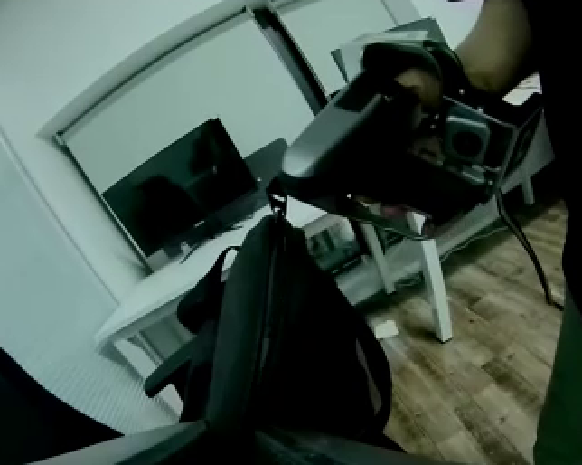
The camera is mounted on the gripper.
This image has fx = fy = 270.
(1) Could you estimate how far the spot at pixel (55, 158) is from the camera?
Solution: Approx. 123.1 cm
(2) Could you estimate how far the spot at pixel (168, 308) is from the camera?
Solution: Approx. 84.7 cm
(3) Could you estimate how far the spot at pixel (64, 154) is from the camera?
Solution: Approx. 134.0 cm
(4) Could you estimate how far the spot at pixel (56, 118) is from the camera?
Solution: Approx. 119.5 cm
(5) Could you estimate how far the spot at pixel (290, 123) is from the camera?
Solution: Approx. 164.4 cm
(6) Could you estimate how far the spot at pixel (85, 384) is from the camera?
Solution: Approx. 66.0 cm
